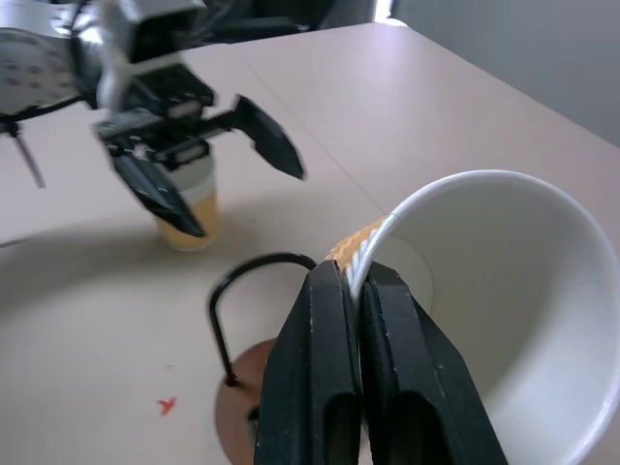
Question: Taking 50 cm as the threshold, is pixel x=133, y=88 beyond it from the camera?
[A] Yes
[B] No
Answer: B

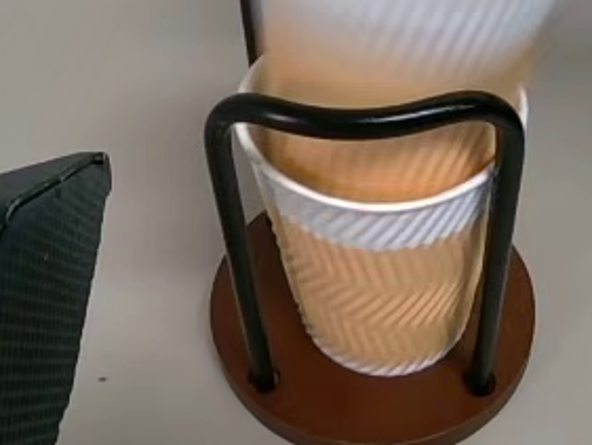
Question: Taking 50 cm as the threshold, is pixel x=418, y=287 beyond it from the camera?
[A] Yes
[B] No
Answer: B

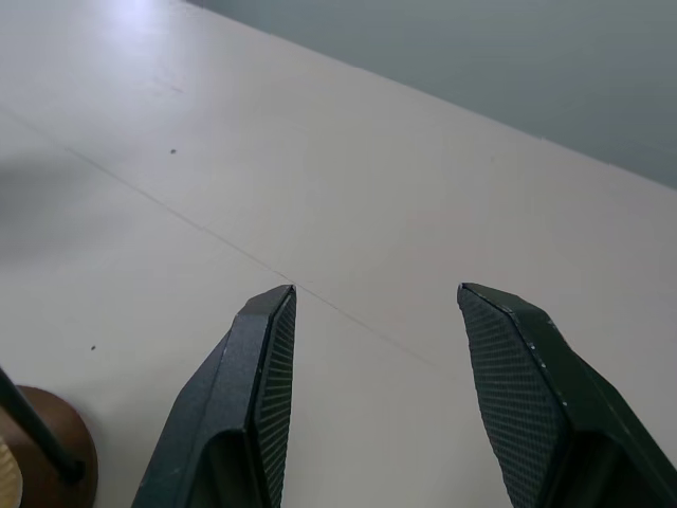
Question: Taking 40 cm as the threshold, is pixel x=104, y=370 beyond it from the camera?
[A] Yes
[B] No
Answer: B

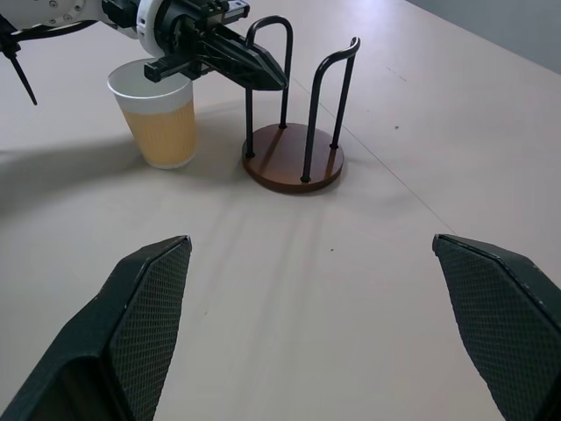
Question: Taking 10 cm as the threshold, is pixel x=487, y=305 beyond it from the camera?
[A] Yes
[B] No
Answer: B

